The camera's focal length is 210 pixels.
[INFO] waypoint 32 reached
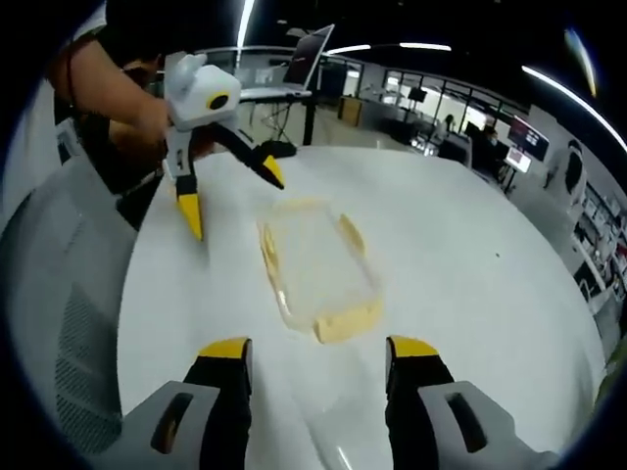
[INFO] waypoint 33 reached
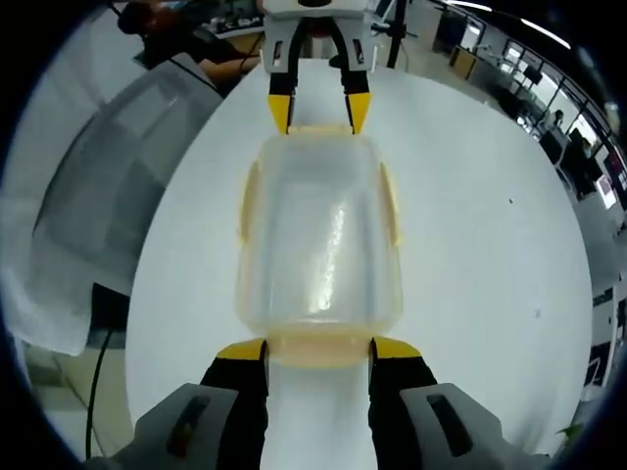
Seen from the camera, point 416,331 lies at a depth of 183 millimeters.
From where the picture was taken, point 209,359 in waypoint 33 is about 167 millimeters away.
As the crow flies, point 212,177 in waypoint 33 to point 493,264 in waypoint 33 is 413 millimeters.
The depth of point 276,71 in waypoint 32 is 4153 millimeters.
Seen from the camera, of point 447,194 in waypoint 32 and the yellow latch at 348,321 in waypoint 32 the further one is point 447,194 in waypoint 32.
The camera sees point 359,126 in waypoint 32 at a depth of 4194 millimeters.
